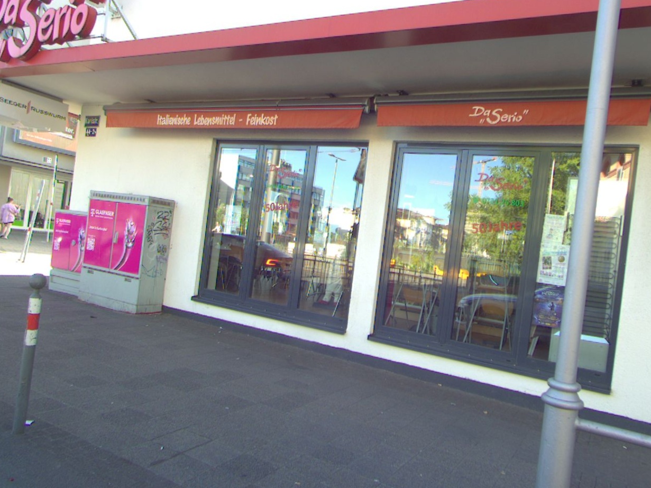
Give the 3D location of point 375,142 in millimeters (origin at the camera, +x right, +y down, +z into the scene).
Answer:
(627, -1223, 6527)

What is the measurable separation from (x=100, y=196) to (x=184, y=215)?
4.71 ft

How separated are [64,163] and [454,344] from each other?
26.7 m

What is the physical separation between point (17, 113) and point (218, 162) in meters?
3.78

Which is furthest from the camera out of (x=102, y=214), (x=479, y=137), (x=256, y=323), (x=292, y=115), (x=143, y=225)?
(x=102, y=214)

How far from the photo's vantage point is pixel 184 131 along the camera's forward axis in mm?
8312

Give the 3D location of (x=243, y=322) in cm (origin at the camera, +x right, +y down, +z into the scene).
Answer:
(-116, 107, 744)

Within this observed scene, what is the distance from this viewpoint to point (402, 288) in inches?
279

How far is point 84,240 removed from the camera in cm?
872

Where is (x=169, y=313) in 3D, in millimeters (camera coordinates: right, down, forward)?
(-2434, 1049, 8243)

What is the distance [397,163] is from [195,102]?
363 centimetres

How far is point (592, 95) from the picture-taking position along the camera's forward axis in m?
1.96

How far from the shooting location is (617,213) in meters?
5.29

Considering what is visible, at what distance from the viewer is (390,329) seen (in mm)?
6345

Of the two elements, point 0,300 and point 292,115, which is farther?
point 0,300

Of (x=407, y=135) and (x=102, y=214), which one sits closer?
(x=407, y=135)

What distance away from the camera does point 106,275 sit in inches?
326

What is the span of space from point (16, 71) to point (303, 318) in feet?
19.6

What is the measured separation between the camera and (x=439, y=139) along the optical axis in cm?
611

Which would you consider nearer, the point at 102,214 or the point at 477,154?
the point at 477,154

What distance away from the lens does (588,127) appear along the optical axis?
1957 mm

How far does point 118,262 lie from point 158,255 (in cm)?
63

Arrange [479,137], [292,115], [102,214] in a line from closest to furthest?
[479,137], [292,115], [102,214]
